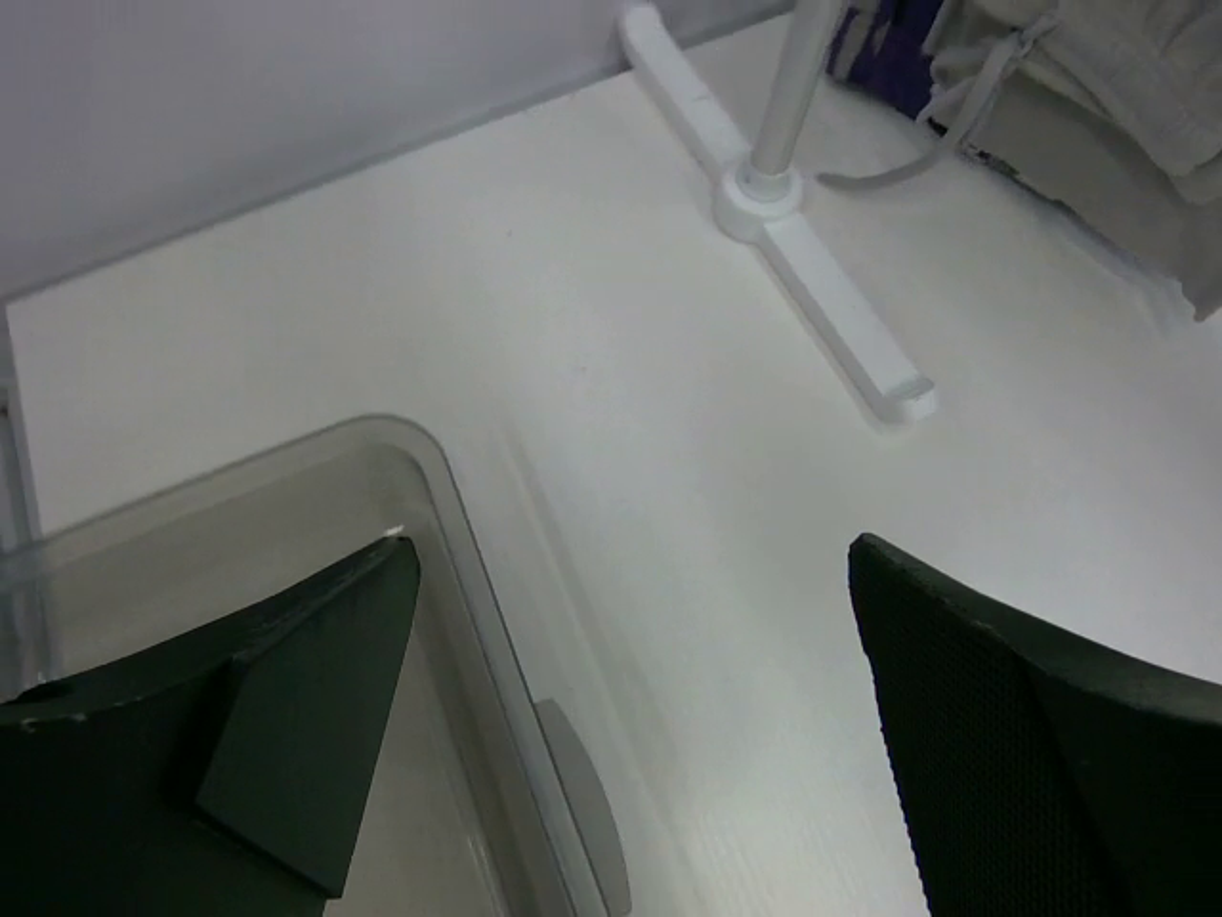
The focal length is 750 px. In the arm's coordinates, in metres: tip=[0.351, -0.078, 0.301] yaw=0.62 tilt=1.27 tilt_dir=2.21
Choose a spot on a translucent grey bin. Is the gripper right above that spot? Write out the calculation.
Translucent grey bin: pixel (489, 820)
Spot straight below the gripper: (659, 695)
Error right in the image ≈ -0.090 m
Error up in the image ≈ -0.064 m
Image right, in the arm's axes = (cos(yaw), sin(yaw)) = (cos(0.62), sin(0.62)) = (0.814, 0.581)
Image up, in the arm's axes = (-sin(yaw), cos(yaw)) = (-0.581, 0.814)
Move = error right × image right + error up × image up = -0.090 × (0.814, 0.581) + (-0.064) × (-0.581, 0.814) = (-0.036, -0.104) m
Goal = tip + move = (0.351, -0.078) + (-0.036, -0.104) = (0.315, -0.182) m
Distance to move = √((-0.036)² + (-0.104)²) = 0.110 m
Lined up (within 0.02 m)? 0.110 ≥ 0.02, so no
